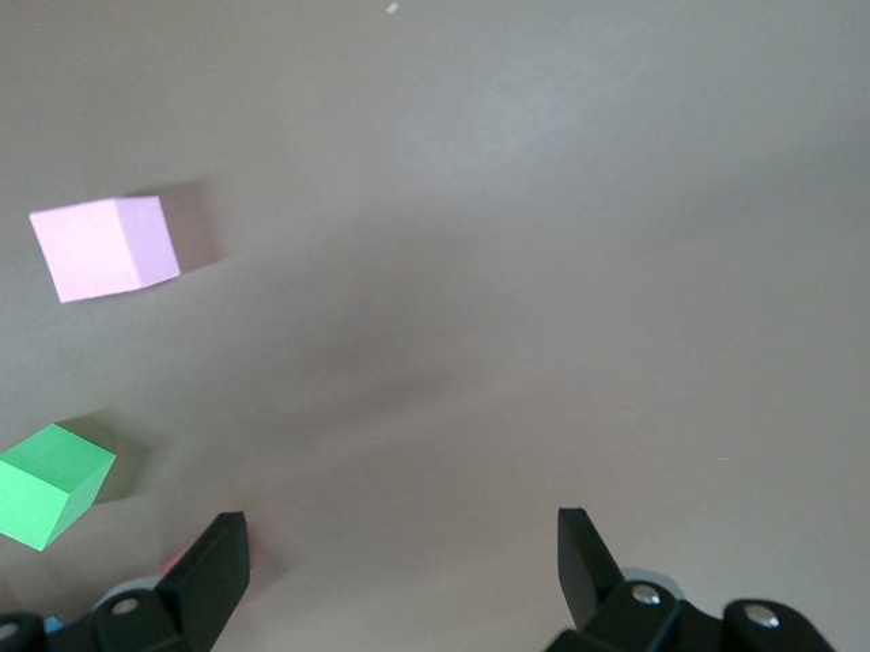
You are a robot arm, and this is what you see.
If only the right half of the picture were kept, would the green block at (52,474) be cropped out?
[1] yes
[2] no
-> 1
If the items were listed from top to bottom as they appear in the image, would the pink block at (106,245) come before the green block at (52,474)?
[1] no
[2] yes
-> 2
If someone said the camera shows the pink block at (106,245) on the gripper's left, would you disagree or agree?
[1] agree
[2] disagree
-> 1
